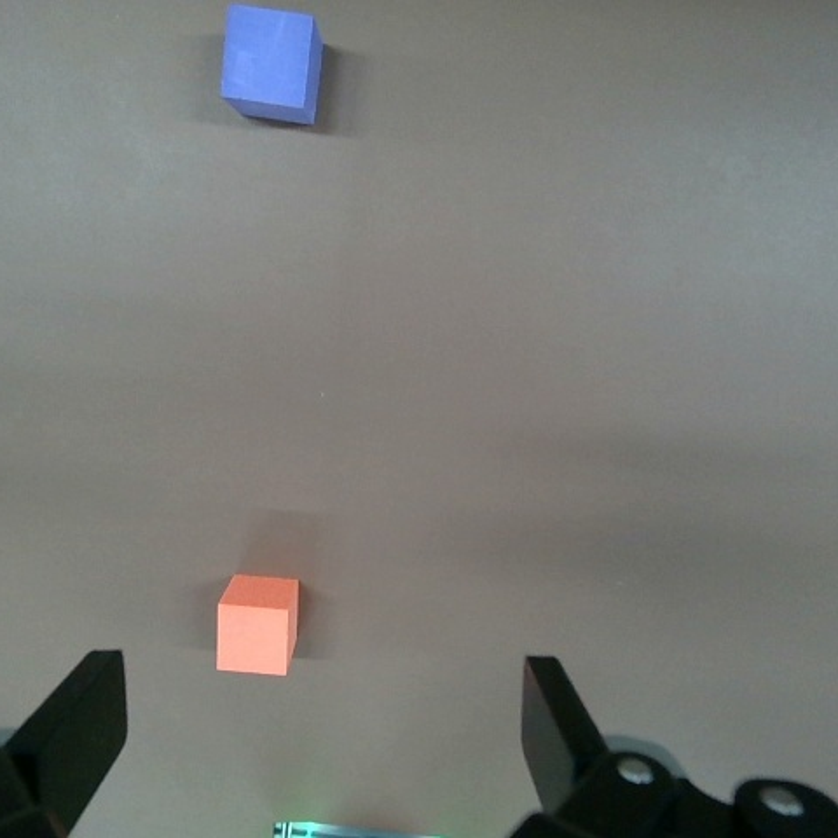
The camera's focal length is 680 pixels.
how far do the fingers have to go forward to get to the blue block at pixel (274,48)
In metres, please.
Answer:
About 0.33 meters
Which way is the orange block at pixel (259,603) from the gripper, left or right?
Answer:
Left
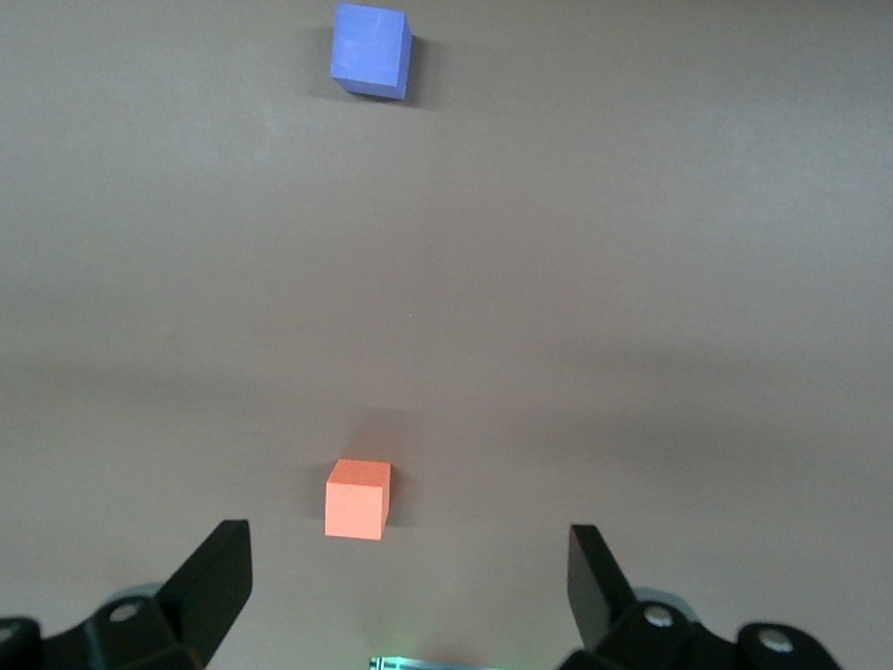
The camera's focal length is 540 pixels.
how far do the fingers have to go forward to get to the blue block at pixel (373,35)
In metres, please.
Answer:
About 0.33 meters
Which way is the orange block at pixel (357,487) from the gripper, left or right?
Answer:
Left
